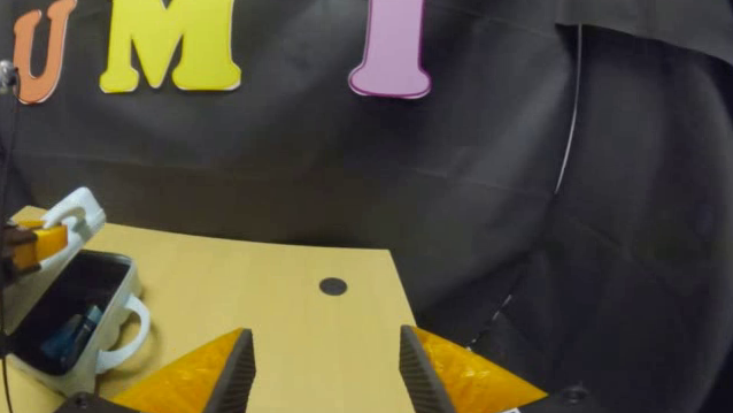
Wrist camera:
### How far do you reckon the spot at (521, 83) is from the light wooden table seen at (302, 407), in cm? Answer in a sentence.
The distance from the spot at (521, 83) to the light wooden table seen at (302, 407) is 88.0 cm.

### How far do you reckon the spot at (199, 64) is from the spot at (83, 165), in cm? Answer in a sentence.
The distance from the spot at (199, 64) to the spot at (83, 165) is 39.0 cm.

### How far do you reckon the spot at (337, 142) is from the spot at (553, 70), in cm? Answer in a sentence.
The distance from the spot at (337, 142) to the spot at (553, 70) is 58.9 cm.

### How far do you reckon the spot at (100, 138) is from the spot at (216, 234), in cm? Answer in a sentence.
The distance from the spot at (100, 138) to the spot at (216, 234) is 38.5 cm.

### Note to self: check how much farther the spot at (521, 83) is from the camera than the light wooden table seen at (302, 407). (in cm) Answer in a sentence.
The spot at (521, 83) sits deeper in the scene than the light wooden table seen at (302, 407), by 35.3 cm.

